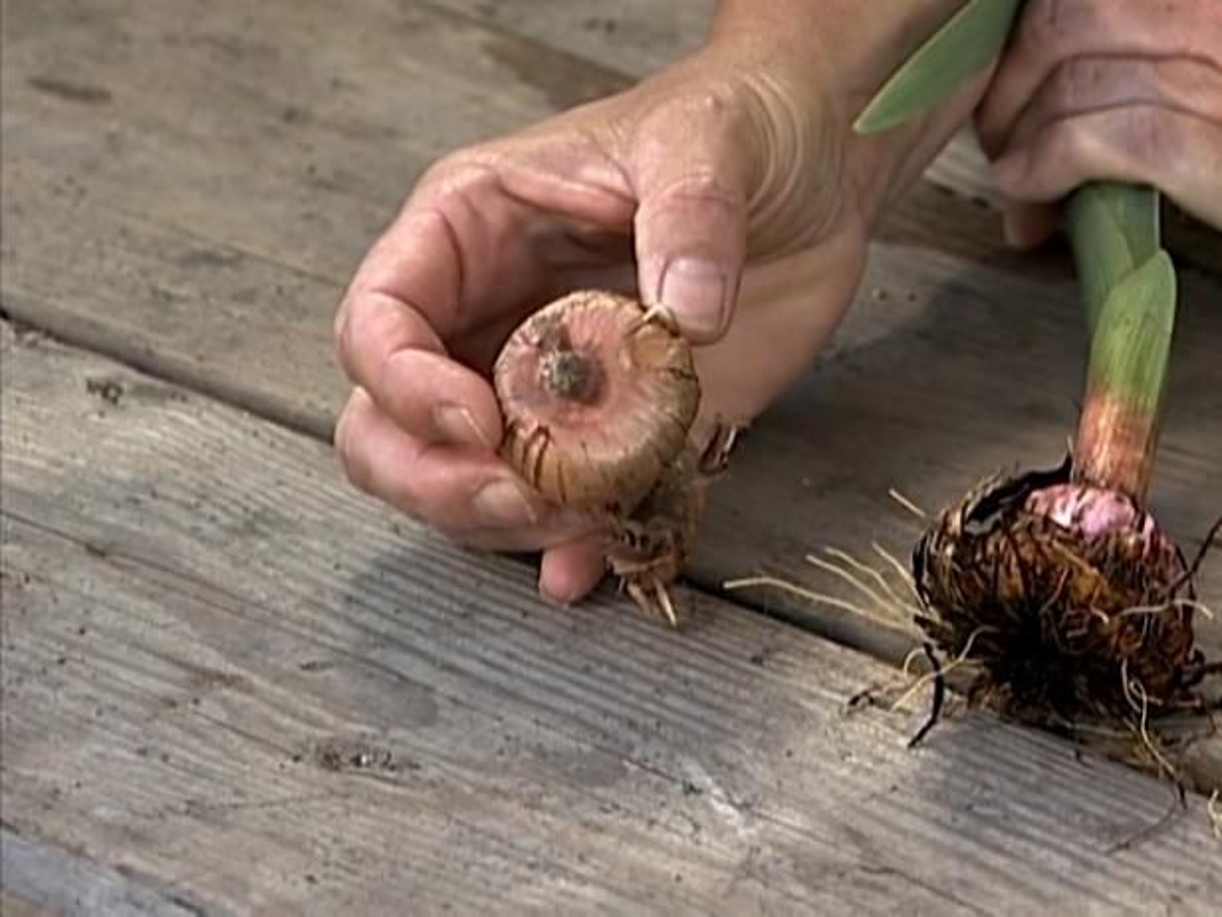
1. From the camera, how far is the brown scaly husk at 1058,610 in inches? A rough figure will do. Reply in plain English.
It's 31 in away.
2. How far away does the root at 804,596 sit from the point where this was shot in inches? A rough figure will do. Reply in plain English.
That's 34 in.
